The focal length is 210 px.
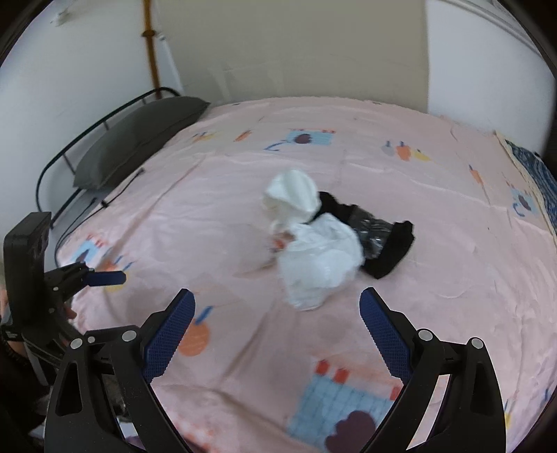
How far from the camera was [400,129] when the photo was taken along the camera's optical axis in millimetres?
446

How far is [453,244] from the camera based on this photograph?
0.22m

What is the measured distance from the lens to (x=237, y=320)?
215mm

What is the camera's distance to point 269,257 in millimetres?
264

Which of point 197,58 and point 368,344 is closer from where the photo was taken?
point 368,344

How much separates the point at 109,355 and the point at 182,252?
10.21 inches

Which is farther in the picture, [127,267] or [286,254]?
[127,267]

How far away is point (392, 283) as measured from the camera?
20.9 cm

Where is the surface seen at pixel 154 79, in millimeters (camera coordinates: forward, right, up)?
(789, -632, 813)

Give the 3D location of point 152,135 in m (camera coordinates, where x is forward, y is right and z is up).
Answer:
(0.582, -0.406, 0.325)

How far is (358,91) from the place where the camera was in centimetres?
63.5

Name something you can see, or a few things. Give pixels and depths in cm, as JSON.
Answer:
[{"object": "crumpled white plastic bag", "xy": [320, 264], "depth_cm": 18.7}, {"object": "black plastic bag", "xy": [383, 240], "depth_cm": 19.3}]

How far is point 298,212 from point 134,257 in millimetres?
288

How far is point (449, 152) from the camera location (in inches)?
14.04

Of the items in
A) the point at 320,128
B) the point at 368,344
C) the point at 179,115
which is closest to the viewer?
the point at 368,344

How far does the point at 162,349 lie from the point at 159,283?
226mm

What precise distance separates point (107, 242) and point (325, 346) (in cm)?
45.0

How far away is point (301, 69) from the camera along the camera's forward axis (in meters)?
0.66
